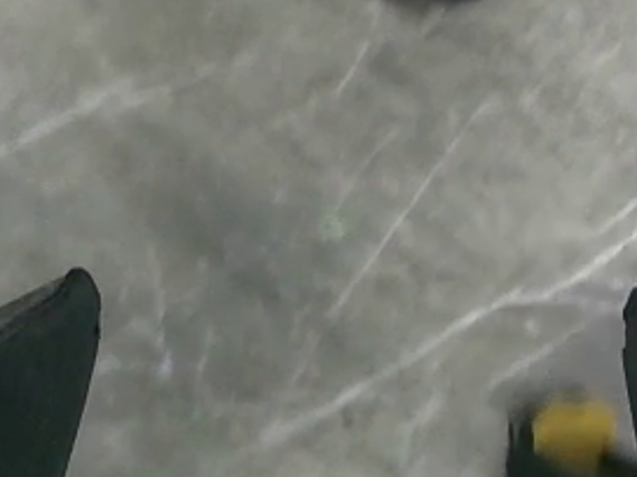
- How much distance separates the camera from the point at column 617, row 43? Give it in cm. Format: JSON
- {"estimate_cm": 33}
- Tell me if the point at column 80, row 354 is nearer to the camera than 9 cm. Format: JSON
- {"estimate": false}
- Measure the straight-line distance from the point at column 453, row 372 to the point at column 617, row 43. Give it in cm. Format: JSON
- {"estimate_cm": 14}
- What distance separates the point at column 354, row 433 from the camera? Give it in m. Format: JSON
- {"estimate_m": 0.35}
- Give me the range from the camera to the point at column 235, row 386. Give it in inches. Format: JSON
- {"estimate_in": 13}
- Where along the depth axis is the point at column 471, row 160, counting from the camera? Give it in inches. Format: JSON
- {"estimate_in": 13}
